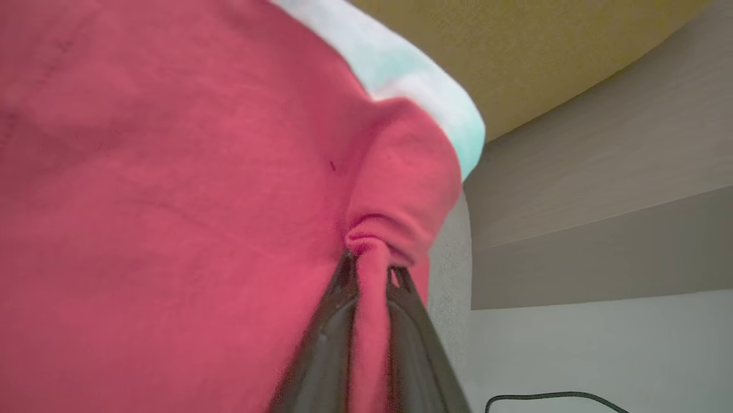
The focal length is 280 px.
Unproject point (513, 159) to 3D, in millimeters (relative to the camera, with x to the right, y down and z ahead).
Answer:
(200, -96, 383)

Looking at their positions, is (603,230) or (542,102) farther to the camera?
(542,102)

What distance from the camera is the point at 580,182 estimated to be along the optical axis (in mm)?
305

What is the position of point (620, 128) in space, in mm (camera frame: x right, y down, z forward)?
(272, -109, 293)

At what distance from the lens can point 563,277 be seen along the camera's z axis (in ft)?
1.261

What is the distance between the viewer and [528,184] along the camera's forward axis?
1.159 feet

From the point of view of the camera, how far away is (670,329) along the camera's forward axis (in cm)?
36.3

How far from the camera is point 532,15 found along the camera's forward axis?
25.6 centimetres

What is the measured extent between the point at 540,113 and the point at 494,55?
0.105 meters

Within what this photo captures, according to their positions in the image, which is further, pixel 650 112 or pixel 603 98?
pixel 603 98

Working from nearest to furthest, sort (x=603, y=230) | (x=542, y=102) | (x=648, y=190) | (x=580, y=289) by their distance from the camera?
(x=648, y=190)
(x=603, y=230)
(x=542, y=102)
(x=580, y=289)

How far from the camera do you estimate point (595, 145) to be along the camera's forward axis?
0.306m

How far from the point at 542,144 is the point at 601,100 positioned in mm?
75

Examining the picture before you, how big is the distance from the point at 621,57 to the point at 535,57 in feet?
0.280

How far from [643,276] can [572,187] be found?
0.167 m

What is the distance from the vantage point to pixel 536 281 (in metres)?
0.409

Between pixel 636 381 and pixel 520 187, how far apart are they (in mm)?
323

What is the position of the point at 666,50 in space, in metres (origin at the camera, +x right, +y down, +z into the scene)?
(0.305, -0.182, 0.267)

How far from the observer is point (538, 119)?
376mm

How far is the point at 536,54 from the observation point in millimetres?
286

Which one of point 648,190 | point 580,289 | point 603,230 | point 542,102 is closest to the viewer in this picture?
point 648,190

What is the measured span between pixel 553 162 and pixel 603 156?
51 mm
